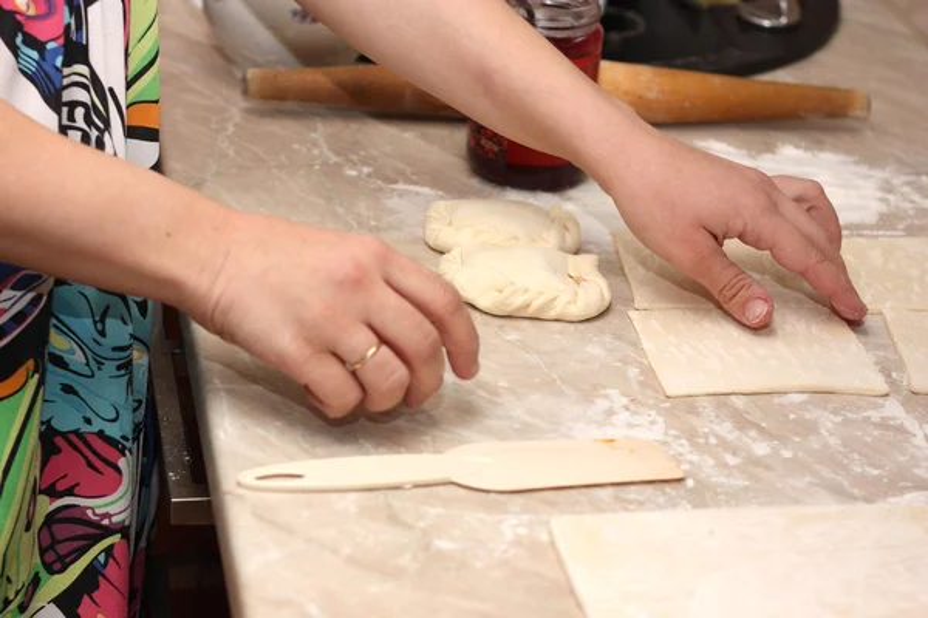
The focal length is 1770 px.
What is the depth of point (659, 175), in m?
1.04
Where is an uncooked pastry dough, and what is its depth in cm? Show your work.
Pixel: (757, 353)
Edges: (642, 343), (871, 362)
Apparent size = √((871 − 642)² + (362 − 343)²) = 230 px
Physical size ≈ 13.4 cm
Depth = focal length × physical size / apparent size = 1770 × 13.4 / 230 = 103.1 cm
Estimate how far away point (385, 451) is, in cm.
93.0
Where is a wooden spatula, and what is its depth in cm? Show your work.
Pixel: (480, 467)
Edges: (238, 476), (675, 461)
Apparent size = √((675 − 238)² + (476 − 461)²) = 437 px
Physical size ≈ 22.6 cm
Depth = focal length × physical size / apparent size = 1770 × 22.6 / 437 = 91.5 cm
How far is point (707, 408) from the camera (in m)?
0.99
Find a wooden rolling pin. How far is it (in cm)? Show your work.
Pixel: (616, 79)
Edges: (245, 84), (866, 102)
Apparent size = √((866 − 245)² + (102 − 84)²) = 621 px
Physical size ≈ 44.0 cm
Depth = focal length × physical size / apparent size = 1770 × 44.0 / 621 = 125.4 cm
